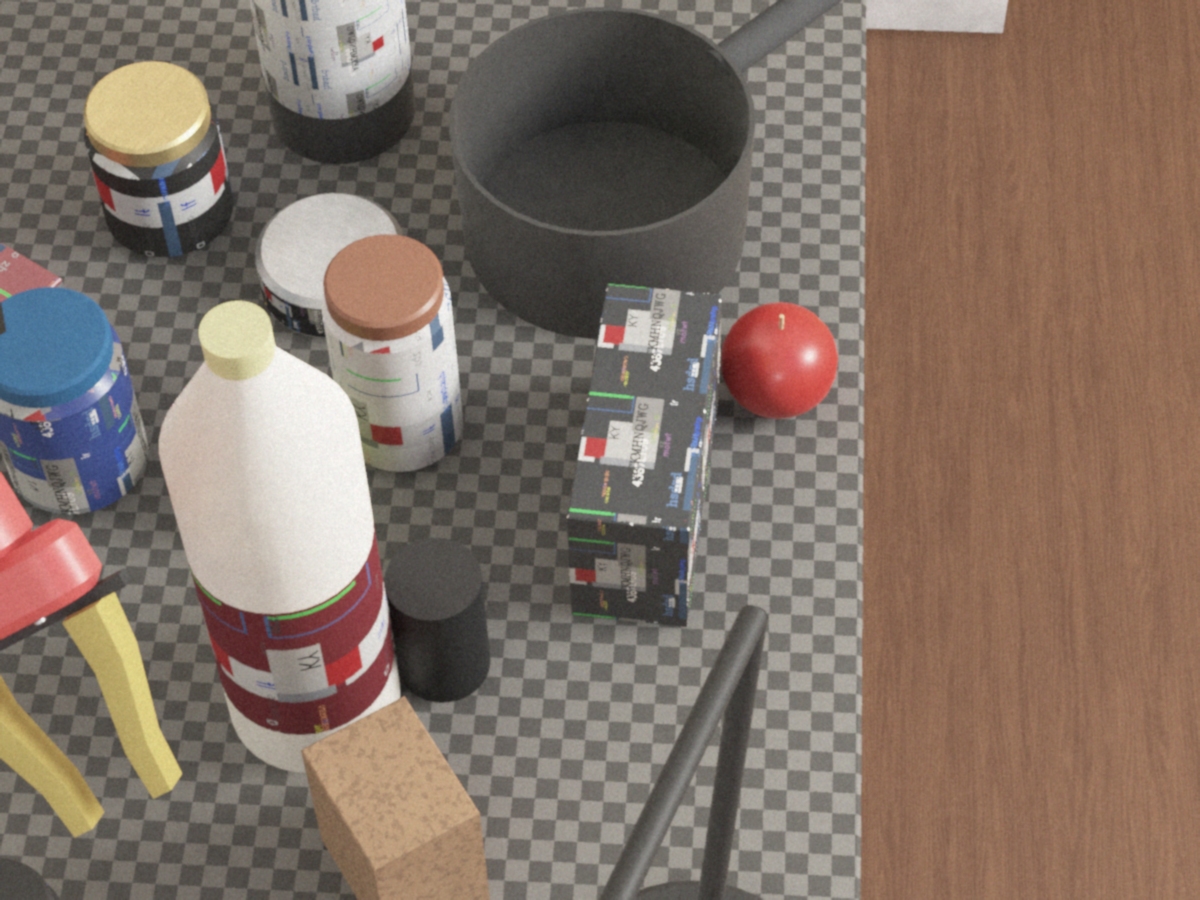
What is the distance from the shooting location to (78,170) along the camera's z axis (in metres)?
1.54

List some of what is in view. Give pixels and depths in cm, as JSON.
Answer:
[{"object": "jar", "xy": [67, 403], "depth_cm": 132.1}, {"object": "box", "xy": [395, 811], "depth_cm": 118.8}]

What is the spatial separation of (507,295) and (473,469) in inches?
4.38

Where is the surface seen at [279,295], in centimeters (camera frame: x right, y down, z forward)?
(-17.9, -8.6, 144.3)

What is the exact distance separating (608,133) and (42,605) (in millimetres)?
600

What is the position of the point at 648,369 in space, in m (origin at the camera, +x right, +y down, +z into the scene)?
(0.025, -0.042, 1.331)

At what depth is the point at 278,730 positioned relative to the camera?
4.175ft

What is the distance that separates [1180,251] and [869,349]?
1.096 ft

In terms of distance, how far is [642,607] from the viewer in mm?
1340

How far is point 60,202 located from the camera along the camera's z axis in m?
1.53

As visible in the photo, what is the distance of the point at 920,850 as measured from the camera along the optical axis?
2.17m

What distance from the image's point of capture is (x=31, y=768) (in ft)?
3.56

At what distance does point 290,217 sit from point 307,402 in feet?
1.25

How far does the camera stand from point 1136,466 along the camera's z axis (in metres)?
2.40

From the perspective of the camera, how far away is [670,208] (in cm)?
151.0

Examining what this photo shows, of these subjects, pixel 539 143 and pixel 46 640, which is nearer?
pixel 46 640

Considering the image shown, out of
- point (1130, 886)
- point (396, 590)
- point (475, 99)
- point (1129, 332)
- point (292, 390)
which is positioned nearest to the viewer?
point (292, 390)
